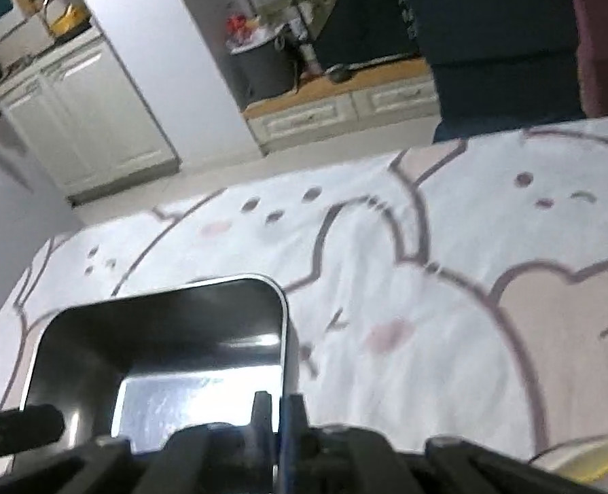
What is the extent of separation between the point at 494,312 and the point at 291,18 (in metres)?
2.138

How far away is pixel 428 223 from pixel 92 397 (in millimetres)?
400

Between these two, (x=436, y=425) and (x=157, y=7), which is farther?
(x=157, y=7)

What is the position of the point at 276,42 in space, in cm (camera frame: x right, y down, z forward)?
(-11.8, -93.0, 216.3)

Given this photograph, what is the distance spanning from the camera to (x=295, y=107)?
228.5 centimetres

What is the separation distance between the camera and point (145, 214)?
0.785 meters

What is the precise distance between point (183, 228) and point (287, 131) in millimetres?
1759

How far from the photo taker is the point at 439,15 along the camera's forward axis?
107.2 centimetres

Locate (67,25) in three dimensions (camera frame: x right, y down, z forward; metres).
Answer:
(-1.143, -1.121, 2.133)

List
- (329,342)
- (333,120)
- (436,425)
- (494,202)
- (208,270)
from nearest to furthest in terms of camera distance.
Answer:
(436,425) → (329,342) → (494,202) → (208,270) → (333,120)

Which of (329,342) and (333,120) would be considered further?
(333,120)

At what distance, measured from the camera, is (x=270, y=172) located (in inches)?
92.12

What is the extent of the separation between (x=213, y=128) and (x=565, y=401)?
2294 millimetres

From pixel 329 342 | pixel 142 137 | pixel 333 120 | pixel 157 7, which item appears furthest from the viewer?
pixel 142 137

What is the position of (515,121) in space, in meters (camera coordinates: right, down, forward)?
(0.538, -0.327, 1.186)

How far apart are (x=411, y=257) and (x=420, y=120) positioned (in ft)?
6.001

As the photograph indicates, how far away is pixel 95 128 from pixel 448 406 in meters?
2.627

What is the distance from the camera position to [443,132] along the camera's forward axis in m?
1.263

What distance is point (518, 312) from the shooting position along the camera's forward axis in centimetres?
40.5

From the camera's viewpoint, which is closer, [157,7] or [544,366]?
[544,366]

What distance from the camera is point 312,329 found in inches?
18.87

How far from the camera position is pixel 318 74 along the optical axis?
2.308 m

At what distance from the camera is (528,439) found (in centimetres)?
32.1
